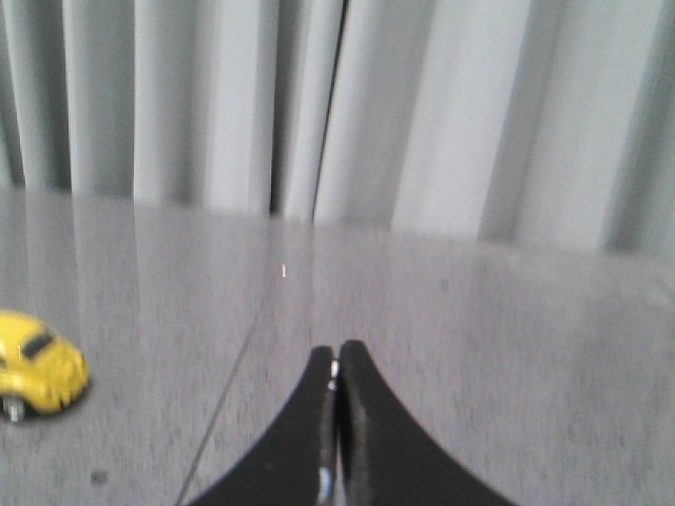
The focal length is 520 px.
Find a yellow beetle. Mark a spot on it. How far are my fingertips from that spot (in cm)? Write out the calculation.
Where the fingertips would meet: pixel (347, 383), depth ≈ 11.7 cm
Yellow beetle: pixel (43, 369), depth ≈ 27.6 cm
Forward = object depth - fingertip depth = 27.6 - 11.7 = 15.9 cm
Right of the fingertips ≈ -15.6 cm
Down from the fingertips ≈ 3.6 cm
Straight-line distance = sqrt(forward^2 + right^2 + down^2) = sqrt(15.9^2 + (-15.6)^2 + 3.6^2) = 22.6 cm
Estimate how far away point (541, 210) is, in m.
0.70
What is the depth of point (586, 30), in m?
0.61
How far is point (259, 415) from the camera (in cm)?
29.4
